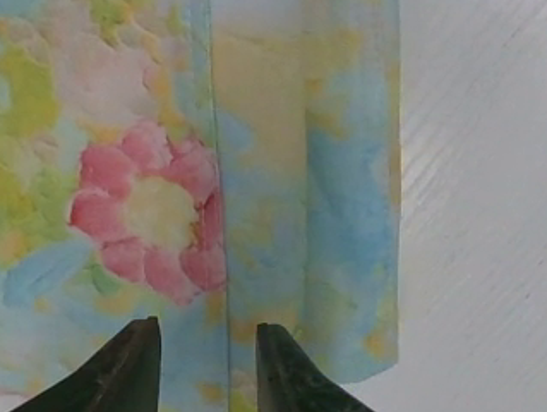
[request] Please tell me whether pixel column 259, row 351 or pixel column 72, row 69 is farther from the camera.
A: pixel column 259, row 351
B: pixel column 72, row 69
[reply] B
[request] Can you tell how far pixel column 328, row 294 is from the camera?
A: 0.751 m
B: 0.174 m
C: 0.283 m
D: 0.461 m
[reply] B
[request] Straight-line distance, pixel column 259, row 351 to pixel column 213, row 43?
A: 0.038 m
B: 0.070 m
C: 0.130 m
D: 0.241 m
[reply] B
